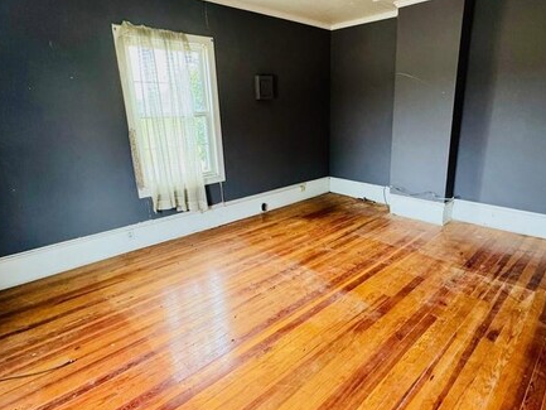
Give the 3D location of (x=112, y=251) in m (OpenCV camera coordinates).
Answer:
(-1.59, 0.46, 3.54)

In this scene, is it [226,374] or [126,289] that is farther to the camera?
[126,289]

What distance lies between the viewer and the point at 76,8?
300 centimetres

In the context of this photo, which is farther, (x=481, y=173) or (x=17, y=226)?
(x=481, y=173)

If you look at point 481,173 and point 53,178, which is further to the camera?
point 481,173

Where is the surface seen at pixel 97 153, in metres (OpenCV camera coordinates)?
(-1.65, -0.51, 3.32)

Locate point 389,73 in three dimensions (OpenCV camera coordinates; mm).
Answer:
(1675, -1877, 4372)

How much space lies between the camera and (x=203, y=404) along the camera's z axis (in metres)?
1.76

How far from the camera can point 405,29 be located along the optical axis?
373 centimetres

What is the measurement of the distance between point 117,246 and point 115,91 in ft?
5.07

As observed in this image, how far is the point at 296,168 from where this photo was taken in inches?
198

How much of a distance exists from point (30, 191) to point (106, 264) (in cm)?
91

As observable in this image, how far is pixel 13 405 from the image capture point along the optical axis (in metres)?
1.90

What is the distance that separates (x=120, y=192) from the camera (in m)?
3.51

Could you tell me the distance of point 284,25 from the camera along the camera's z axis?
4402mm

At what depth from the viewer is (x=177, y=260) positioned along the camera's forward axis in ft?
11.2

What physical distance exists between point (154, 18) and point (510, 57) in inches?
151

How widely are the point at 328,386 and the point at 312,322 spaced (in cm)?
55

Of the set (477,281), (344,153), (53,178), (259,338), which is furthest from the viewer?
(344,153)

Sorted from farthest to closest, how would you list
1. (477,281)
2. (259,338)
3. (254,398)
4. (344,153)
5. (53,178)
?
(344,153) → (53,178) → (477,281) → (259,338) → (254,398)

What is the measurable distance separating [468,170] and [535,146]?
742 millimetres

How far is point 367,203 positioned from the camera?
16.0ft

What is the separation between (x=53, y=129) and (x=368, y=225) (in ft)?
11.1
